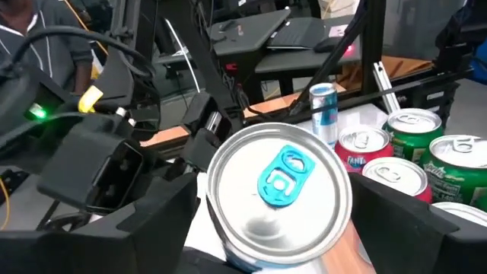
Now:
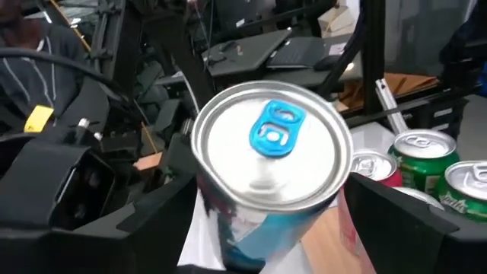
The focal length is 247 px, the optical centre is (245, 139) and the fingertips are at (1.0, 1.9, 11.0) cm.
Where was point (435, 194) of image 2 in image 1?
[420, 163]
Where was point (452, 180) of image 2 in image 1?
[435, 151]
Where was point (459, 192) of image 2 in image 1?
[439, 161]
